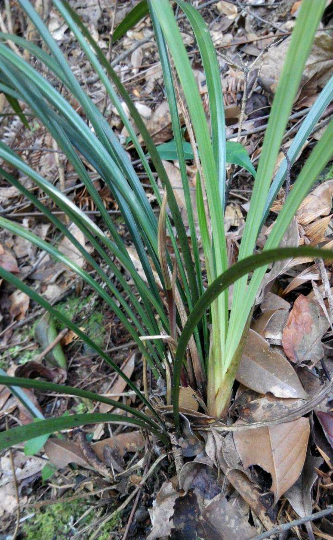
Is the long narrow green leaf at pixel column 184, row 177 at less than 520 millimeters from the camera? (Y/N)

Y

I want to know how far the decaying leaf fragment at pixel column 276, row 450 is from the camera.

345 millimeters

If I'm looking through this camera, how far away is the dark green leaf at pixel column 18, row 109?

435 millimeters

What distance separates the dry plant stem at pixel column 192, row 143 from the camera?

357 millimeters

